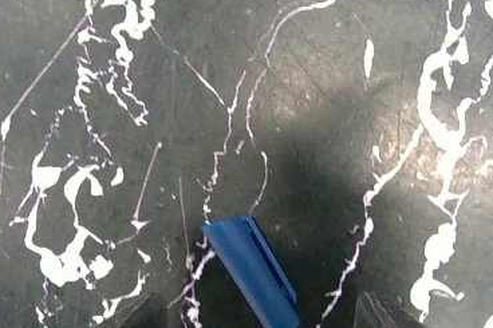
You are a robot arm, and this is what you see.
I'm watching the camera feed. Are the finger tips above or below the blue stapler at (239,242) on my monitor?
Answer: below
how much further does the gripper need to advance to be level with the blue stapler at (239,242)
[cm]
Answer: 1.9 cm
